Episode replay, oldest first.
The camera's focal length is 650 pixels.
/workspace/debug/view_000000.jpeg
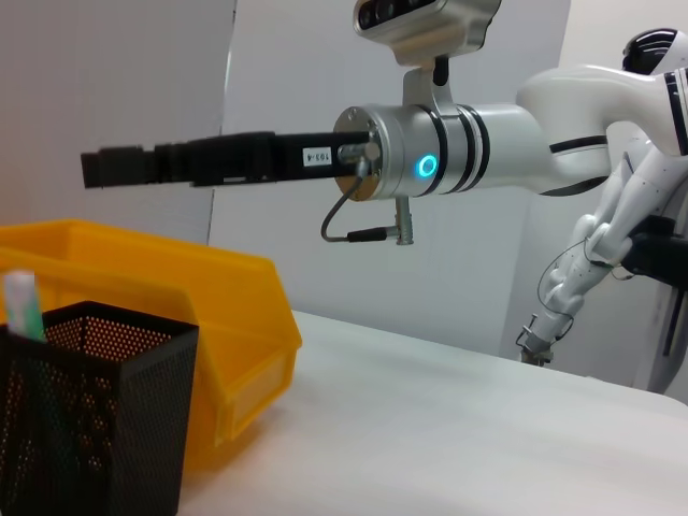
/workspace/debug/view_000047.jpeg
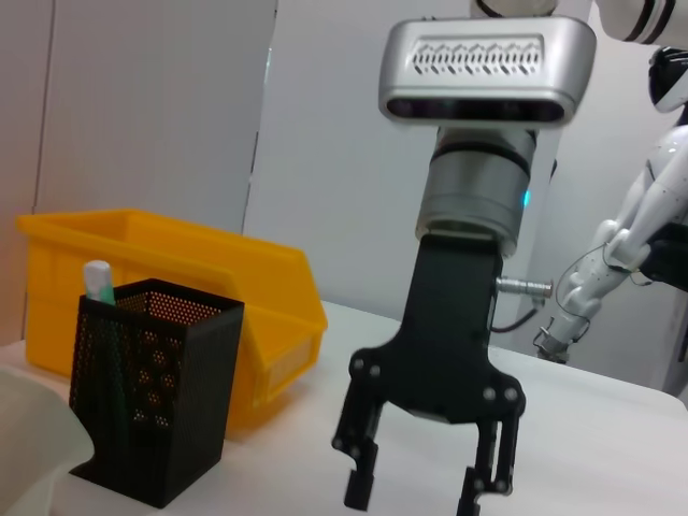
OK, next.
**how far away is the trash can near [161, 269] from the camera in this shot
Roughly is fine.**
It's about 47 centimetres away.

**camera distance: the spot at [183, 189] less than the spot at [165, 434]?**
no

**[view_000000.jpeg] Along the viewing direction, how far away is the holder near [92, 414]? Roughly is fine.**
Approximately 29 centimetres.

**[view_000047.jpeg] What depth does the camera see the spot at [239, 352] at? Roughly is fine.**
I'd say 45 centimetres.

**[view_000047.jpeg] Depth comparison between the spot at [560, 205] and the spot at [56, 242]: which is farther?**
The spot at [560, 205] is farther.

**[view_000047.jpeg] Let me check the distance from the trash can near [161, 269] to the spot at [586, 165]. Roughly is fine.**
Around 223 centimetres.

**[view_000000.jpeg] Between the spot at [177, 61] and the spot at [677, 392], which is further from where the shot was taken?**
The spot at [677, 392] lies farther out.

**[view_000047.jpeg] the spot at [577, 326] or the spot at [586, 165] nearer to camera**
Going with the spot at [577, 326].

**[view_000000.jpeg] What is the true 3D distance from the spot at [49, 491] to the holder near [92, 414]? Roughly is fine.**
Estimated: 5 centimetres.

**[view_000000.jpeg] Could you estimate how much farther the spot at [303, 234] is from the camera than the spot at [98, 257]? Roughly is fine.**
That's about 31 centimetres.

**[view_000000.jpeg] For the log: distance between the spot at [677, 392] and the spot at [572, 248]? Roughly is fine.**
Roughly 50 centimetres in a straight line.

